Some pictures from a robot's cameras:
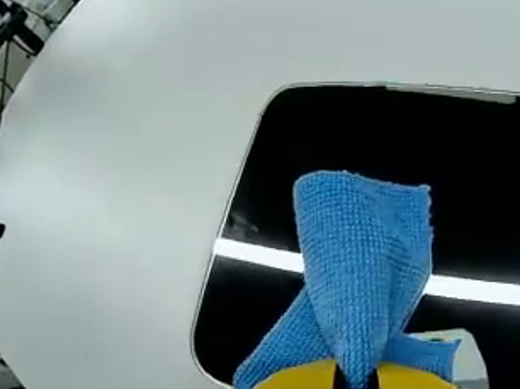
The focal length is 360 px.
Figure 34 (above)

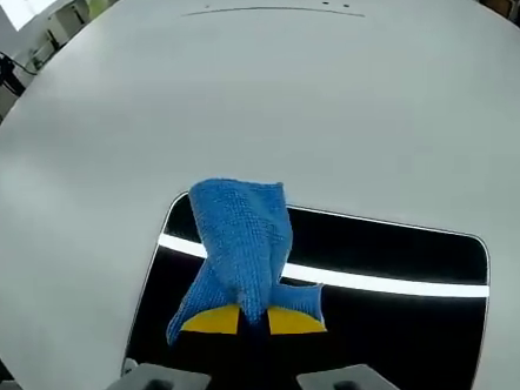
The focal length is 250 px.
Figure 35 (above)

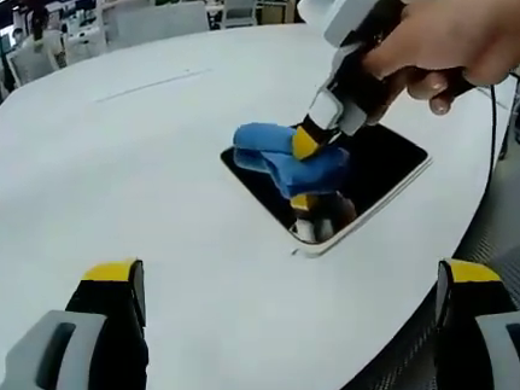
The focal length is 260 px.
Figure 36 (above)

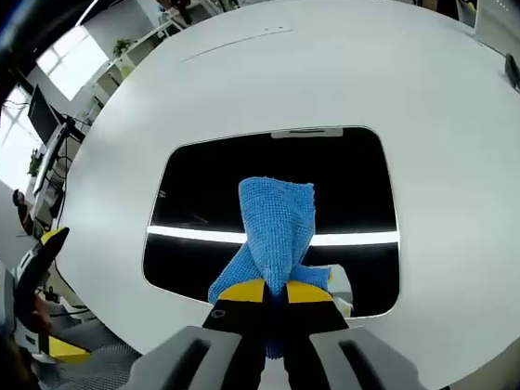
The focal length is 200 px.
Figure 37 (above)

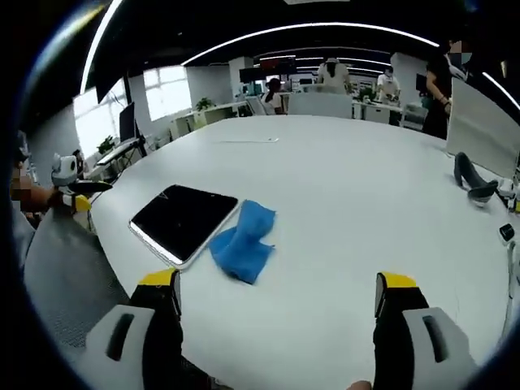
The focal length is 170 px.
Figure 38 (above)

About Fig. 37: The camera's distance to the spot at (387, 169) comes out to 13.5 centimetres.
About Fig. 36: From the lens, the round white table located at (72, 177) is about 29.4 centimetres away.
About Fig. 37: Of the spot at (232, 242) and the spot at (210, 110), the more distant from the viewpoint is the spot at (210, 110).
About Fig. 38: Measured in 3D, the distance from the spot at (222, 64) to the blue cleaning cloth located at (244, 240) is 697.5 centimetres.
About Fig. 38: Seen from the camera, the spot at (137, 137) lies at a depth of 80.3 centimetres.
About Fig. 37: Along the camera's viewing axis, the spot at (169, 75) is 36.0 centimetres out.
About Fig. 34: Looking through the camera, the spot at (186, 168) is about 21.3 centimetres away.
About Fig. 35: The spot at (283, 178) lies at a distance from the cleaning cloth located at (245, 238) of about 7.2 centimetres.
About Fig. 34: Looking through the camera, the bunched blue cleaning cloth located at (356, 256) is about 10.8 centimetres away.
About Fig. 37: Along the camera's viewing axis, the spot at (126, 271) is 17.9 centimetres out.
